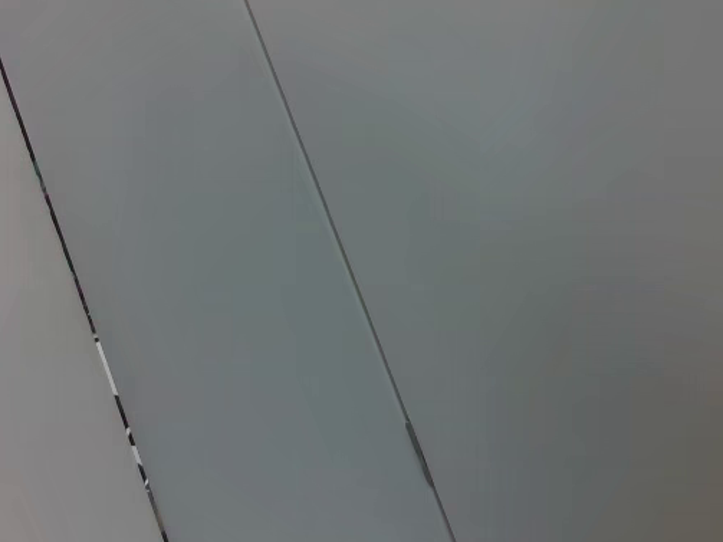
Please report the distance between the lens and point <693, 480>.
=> Close to 46.7 cm.
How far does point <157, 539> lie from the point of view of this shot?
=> 90.0 cm or so.
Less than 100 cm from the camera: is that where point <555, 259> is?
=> Yes.
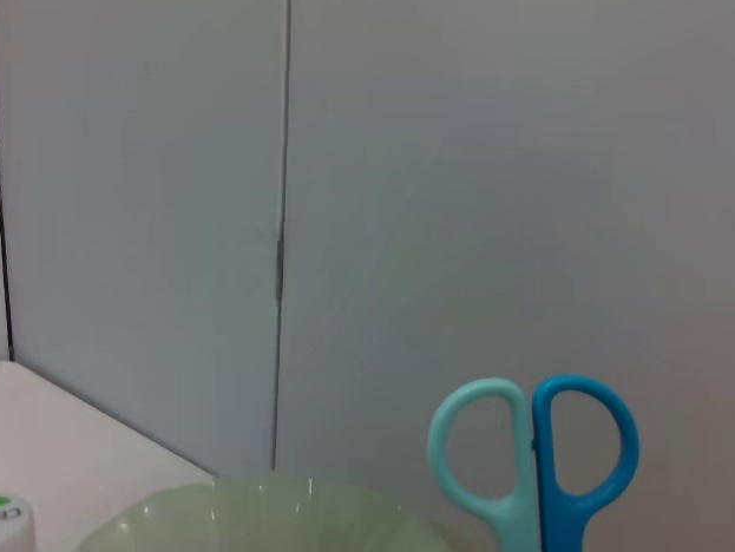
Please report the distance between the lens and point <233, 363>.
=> Close to 53.1 cm.
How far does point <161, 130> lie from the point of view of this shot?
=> 53.6 cm or so.
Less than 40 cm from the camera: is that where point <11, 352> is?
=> No.
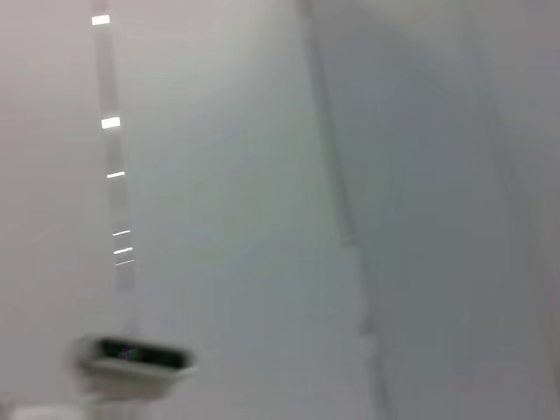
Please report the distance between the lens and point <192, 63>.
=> Close to 98.3 cm.
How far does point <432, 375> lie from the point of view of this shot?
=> 77.2 cm or so.
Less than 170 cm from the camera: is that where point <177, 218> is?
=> Yes.
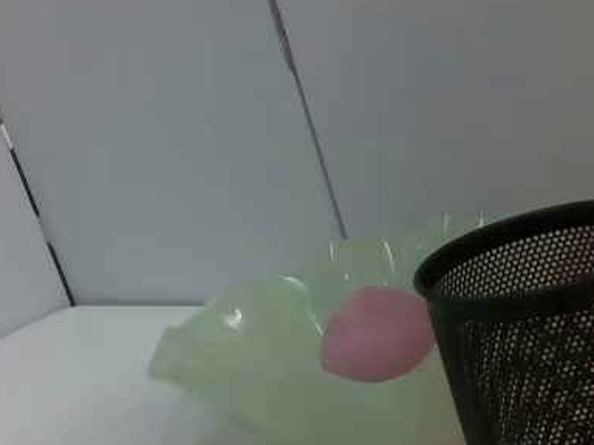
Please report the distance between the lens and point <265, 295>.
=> Close to 55.6 cm.
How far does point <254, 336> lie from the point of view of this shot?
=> 53.5 cm or so.
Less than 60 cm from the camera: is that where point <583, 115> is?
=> Yes.
